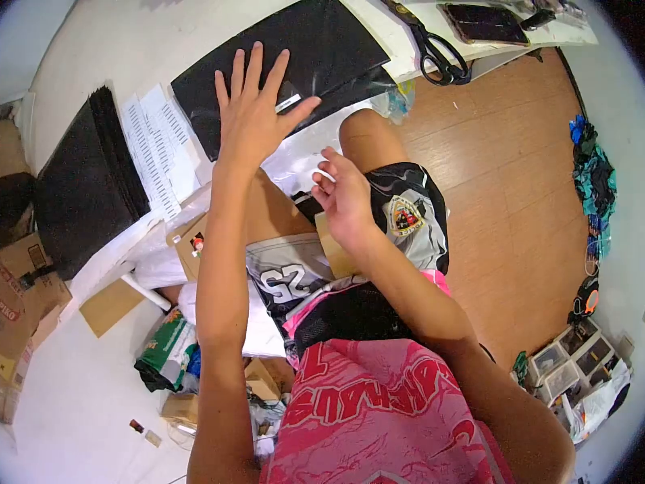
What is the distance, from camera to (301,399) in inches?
9.08

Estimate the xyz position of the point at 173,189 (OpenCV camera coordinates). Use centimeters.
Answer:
(-23.8, -8.8, 34.1)

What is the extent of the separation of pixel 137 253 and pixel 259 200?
1.222m

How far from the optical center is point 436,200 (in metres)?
0.418

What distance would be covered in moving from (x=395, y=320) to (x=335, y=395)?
14.4 cm

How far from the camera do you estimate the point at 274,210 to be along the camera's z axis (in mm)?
439

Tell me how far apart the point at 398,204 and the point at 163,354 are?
1.374 meters

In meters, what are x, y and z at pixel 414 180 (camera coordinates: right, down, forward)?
(0.153, -0.101, 0.383)

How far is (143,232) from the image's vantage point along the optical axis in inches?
14.68

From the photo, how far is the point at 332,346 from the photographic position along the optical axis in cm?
32.4

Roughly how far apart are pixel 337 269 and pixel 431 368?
236mm

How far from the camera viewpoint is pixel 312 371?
271 millimetres

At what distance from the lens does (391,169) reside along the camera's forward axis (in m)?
0.375

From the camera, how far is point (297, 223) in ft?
1.518

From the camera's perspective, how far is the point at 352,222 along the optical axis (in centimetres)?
29.4

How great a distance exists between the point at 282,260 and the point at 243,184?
191 millimetres

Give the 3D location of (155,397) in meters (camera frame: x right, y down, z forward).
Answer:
(-0.980, 0.936, 1.011)
